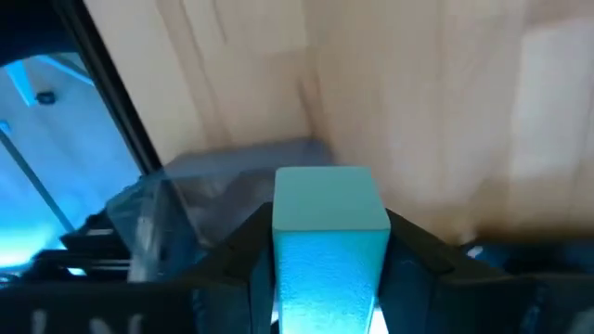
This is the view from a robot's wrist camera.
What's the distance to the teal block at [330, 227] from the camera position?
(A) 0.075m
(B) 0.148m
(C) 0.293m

A

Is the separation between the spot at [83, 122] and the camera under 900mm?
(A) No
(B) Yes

A

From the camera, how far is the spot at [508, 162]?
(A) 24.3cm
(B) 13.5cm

A

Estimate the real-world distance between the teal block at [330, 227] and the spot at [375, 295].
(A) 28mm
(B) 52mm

A

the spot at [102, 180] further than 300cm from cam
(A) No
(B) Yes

A

